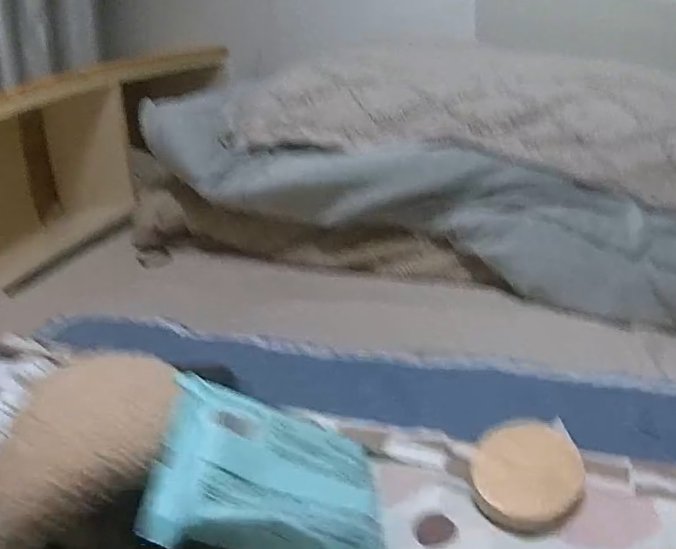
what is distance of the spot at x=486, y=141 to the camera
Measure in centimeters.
57.0

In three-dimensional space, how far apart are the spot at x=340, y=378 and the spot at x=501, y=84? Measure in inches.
17.2

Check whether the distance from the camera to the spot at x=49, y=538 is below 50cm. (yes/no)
yes

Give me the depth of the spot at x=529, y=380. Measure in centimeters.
38.5

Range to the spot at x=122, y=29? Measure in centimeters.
123.0

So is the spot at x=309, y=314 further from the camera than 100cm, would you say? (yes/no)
no

